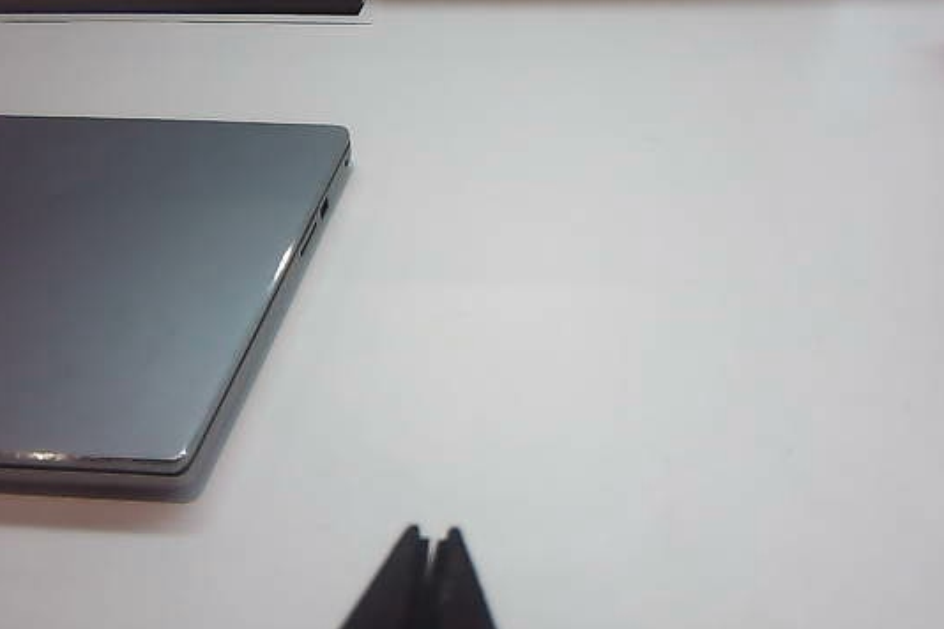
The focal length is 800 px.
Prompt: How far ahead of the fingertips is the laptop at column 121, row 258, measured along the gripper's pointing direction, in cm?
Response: 21.6 centimeters

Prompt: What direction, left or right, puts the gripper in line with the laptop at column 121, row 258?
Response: left

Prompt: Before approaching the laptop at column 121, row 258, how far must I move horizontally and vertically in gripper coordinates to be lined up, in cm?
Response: 15.6 centimeters to the left and 9.6 centimeters down

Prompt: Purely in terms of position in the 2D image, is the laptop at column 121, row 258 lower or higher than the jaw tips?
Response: higher

